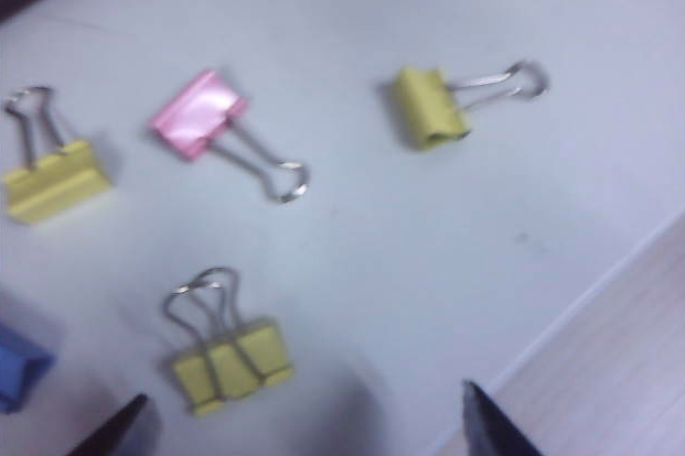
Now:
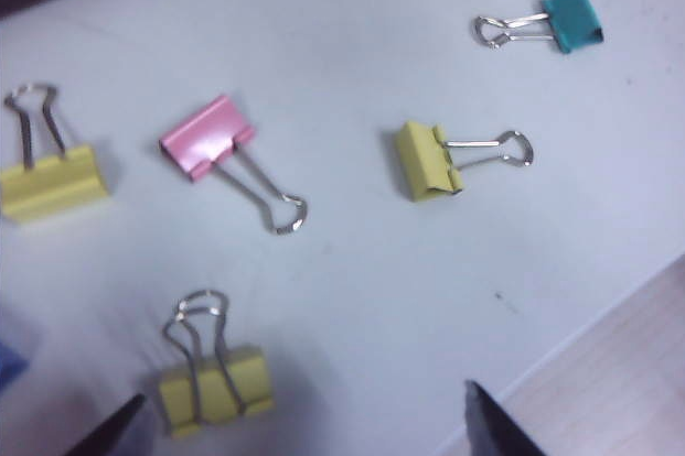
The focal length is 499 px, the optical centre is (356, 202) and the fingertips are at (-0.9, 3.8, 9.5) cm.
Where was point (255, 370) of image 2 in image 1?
[268, 341]
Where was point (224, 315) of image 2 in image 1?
[234, 290]
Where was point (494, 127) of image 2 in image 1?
[502, 58]
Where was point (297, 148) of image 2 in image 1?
[292, 113]
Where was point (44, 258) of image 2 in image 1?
[55, 254]
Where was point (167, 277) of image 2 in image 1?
[174, 259]
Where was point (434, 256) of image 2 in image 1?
[444, 205]
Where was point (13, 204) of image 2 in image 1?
[19, 205]
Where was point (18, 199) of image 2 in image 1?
[23, 200]
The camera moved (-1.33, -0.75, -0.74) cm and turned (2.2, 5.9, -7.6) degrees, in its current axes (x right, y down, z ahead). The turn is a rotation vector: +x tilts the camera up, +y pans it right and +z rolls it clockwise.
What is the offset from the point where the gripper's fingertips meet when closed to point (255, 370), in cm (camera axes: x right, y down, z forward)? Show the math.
Same point in image 1: (268, 341)
Lens distortion: small
Corrected for the turn = (268, 341) rotated by (-2.2, -5.9, 7.6) degrees = (193, 349)
Parallax in x = 193 - 255 = -62 px
Pixels from centre = 193 - 356 = -163 px
Depth = (focal length * move right - pixels from centre * move ahead) / parallax = (499 * (-1.33) - (-163) * (-0.74)) / (-62) = (-663.67 - 120.62) / (-62) = -784.29 / (-62) = 12.6 cm
Right of the camera = (x - centre x) * depth / focal length = (255 - 356) * 12.6 / 499 = -2.6 cm
Down from the camera = (y - centre y) * depth / focal length = (370 - 202) * 12.6 / 499 = 4.2 cm
From the fingertips = (right, down, depth) - fingertips = (-2.6, 4.2, 12.6) - (-0.9, 3.8, 9.5) = (-1.7, 0.4, 3.1) cm
Between the fingers? no
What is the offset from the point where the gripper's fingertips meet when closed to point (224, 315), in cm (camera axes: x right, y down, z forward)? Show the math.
Same point in image 1: (234, 290)
Lens distortion: small
Corrected for the turn = (234, 290) rotated by (-2.2, -5.9, 7.6) degrees = (165, 292)
Parallax in x = 165 - 224 = -59 px
Pixels from centre = 165 - 356 = -191 px
Depth = (focal length * move right - pixels from centre * move ahead) / parallax = (499 * (-1.33) - (-191) * (-0.74)) / (-59) = (-663.67 - 141.34) / (-59) = -805.01 / (-59) = 13.6 cm
Right of the camera = (x - centre x) * depth / focal length = (224 - 356) * 13.6 / 499 = -3.6 cm
Down from the camera = (y - centre y) * depth / focal length = (315 - 202) * 13.6 / 499 = 3.1 cm
From the fingertips = (right, down, depth) - fingertips = (-3.6, 3.1, 13.6) - (-0.9, 3.8, 9.5) = (-2.7, -0.7, 4.1) cm
Between the fingers? no
